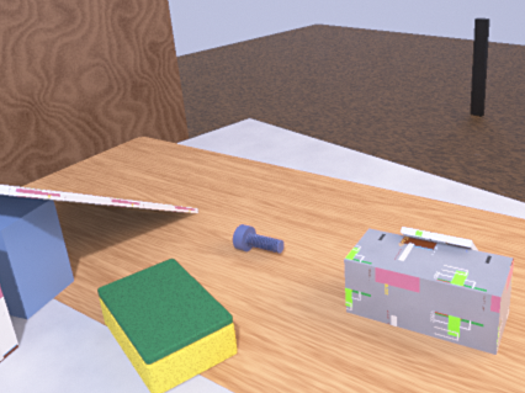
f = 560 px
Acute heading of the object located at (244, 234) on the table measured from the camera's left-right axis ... 32 degrees
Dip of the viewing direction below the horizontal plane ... 26 degrees
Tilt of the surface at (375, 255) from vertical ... 90 degrees
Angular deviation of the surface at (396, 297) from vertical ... 0 degrees
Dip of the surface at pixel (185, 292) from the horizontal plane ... 0 degrees
